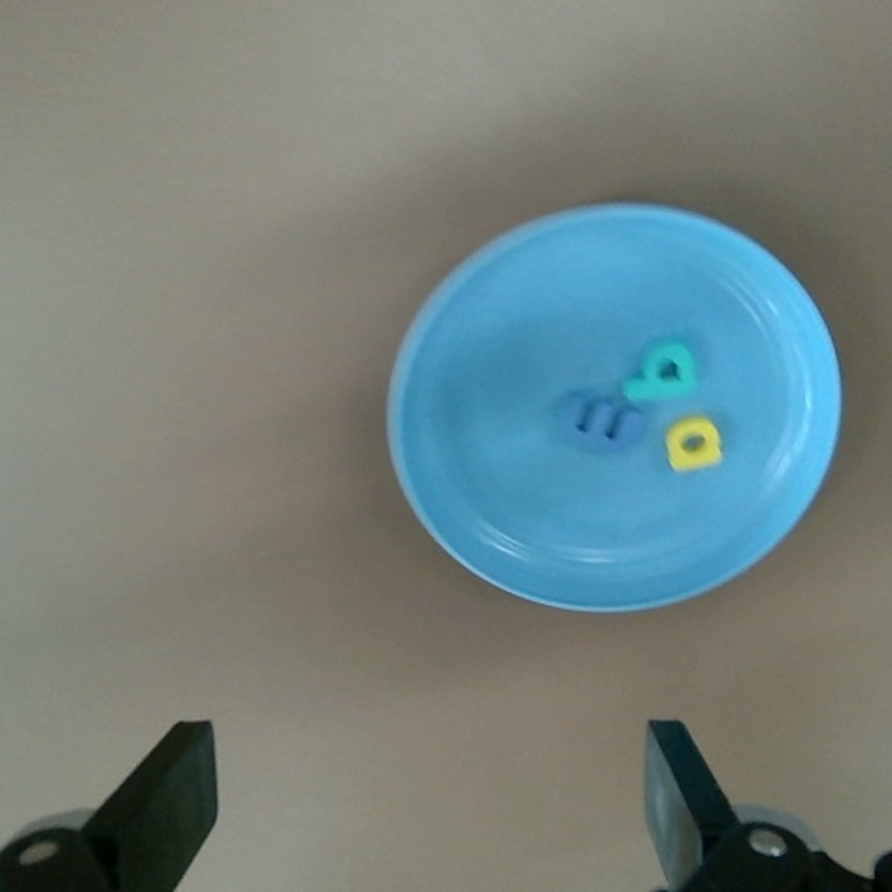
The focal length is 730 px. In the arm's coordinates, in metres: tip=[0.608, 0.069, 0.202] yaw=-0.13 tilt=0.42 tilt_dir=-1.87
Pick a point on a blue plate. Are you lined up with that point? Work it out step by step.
Blue plate: pixel (495, 376)
Where the gripper would land: (487, 388)
Offset right in the image ≈ 0.003 m
Offset up in the image ≈ 0.005 m
Image right, in the arm's axes = (cos(yaw), sin(yaw)) = (cos(-0.13), sin(-0.13)) = (0.992, -0.130)
Image up, in the arm's axes = (-sin(yaw), cos(yaw)) = (0.130, 0.992)
Move = offset right × image right + offset up × image up = 0.003 × (0.992, -0.130) + 0.005 × (0.130, 0.992) = (0.004, 0.005) m
Goal = tip + move = (0.608, 0.069) + (0.004, 0.005) = (0.612, 0.074) m
Length of the move = √(0.004² + 0.005²) = 0.006 m
Lined up (within 0.02 m)? 0.006 < 0.02, so yes
